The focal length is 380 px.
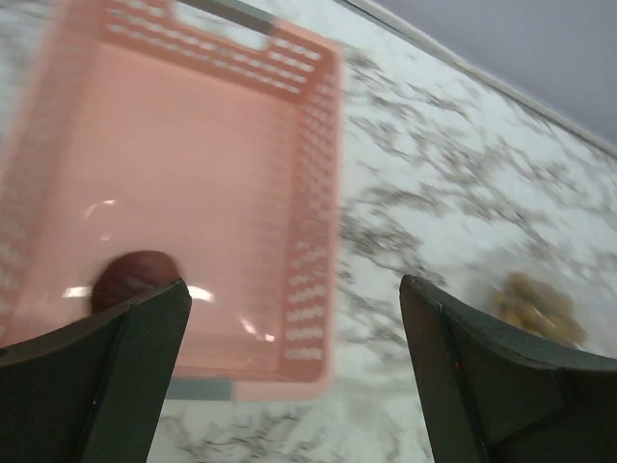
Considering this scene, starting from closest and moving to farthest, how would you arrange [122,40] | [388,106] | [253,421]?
[253,421]
[122,40]
[388,106]

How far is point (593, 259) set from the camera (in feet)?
1.818

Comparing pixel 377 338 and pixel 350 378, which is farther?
pixel 377 338

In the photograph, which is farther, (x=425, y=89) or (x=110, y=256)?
(x=425, y=89)

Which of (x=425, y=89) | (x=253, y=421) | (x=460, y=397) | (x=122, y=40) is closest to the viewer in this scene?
(x=460, y=397)

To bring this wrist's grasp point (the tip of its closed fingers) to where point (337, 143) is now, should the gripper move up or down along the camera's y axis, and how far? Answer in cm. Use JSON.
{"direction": "up", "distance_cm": 9.3}

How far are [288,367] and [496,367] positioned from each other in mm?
247

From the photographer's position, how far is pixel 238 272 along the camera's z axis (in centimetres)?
32.4

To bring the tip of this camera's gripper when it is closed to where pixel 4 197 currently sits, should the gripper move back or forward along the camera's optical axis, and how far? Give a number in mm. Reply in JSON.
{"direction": "forward", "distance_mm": 57}

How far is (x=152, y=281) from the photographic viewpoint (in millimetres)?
281

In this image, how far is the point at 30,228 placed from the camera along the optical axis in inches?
10.21

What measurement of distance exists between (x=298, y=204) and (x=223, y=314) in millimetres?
118

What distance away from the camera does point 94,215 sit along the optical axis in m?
0.288

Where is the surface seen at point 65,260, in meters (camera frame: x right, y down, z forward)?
(-0.180, 0.018, 0.272)

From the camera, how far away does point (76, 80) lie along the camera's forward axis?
290 millimetres

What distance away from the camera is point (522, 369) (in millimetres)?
65

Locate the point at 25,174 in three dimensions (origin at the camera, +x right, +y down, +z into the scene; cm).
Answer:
(-17.7, -3.9, 23.1)

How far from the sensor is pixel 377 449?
13.14 inches

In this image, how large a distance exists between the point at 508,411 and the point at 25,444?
0.087 meters

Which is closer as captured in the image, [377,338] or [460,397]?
[460,397]

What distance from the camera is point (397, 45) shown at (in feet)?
1.653

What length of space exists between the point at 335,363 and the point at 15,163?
0.276 m

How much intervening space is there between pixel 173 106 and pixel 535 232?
0.479 meters

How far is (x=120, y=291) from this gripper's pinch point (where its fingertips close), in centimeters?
17.9

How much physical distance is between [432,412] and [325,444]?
23.8 centimetres

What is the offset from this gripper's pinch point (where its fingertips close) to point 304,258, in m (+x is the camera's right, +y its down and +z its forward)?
(0.001, 0.000, 0.165)

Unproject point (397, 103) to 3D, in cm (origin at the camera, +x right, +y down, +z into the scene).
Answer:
(10.7, -16.6, 47.1)
